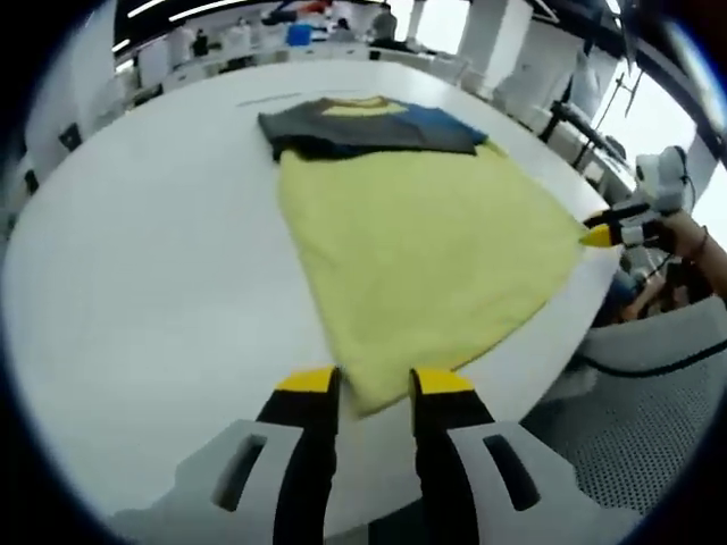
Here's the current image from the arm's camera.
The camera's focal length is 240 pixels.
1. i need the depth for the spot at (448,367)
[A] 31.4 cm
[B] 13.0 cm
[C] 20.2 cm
B
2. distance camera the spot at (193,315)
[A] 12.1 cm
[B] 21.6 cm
A
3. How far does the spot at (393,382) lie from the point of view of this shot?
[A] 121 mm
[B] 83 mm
A
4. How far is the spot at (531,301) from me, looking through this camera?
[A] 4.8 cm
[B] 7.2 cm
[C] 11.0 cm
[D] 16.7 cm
D
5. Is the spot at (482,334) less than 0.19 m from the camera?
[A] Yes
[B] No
A
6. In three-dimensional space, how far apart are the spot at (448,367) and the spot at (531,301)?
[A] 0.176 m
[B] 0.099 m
B
